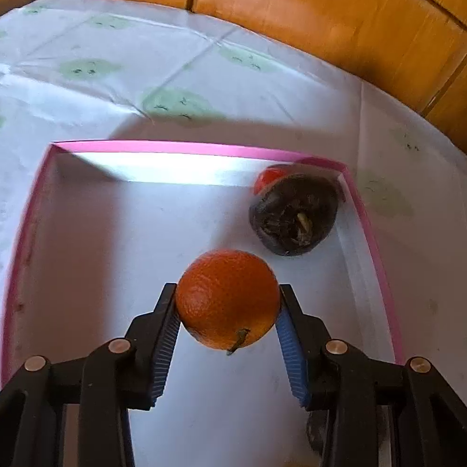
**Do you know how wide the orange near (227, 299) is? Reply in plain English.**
Side to side, the width of the orange near (227, 299) is about 3.7 cm.

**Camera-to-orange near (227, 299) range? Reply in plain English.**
As far as I can tell, the orange near (227, 299) is 9.2 cm from the camera.

